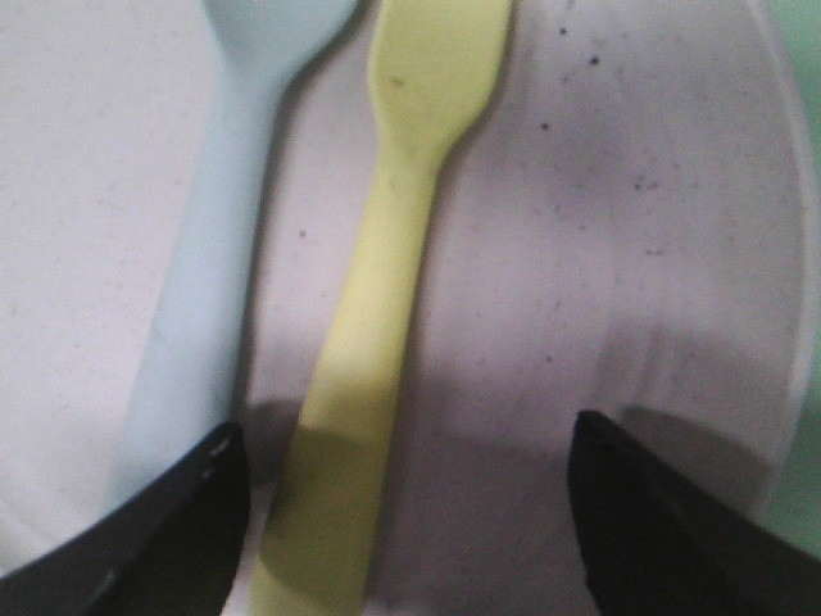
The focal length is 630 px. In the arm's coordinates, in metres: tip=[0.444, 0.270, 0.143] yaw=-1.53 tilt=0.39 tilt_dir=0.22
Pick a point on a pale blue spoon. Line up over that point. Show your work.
Pale blue spoon: at (266, 39)
Going straight down, the gripper lands at: (425, 454)
Error right in the picture ≈ -0.028 m
Error up in the picture ≈ 0.080 m
Picture right, in the arm's axes = (cos(yaw), sin(yaw)) = (cos(-1.53), sin(-1.53)) = (0.041, -0.999)
Picture up, in the arm's axes = (-sin(yaw), cos(yaw)) = (0.999, 0.041)
Move = error right * picture right + error up * picture up = -0.028 * (0.041, -0.999) + 0.080 * (0.999, 0.041) = (0.079, 0.031) m
Target = tip + move = (0.444, 0.270) + (0.079, 0.031) = (0.523, 0.301) m
Distance to move = sqrt(0.079^2 + 0.031^2) = 0.085 m
Lined up before the move (within 0.02 m)? 0.085 >= 0.02, so no
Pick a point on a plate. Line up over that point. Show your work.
Plate: at (622, 247)
Going straight down, the gripper lands at: (425, 454)
Error right in the picture ≈ 0.040 m
Error up in the picture ≈ 0.040 m
Picture right, in the arm's axes = (cos(yaw), sin(yaw)) = (cos(-1.53), sin(-1.53)) = (0.041, -0.999)
Picture up, in the arm's axes = (-sin(yaw), cos(yaw)) = (0.999, 0.041)
Move = error right * picture right + error up * picture up = 0.040 * (0.041, -0.999) + 0.040 * (0.999, 0.041) = (0.042, -0.038) m
Target = tip + move = (0.444, 0.270) + (0.042, -0.038) = (0.486, 0.232) m
Distance to move = sqrt(0.042^2 + (-0.038)^2) = 0.057 m
Lined up before the move (within 0.02 m)? 0.057 >= 0.02, so no
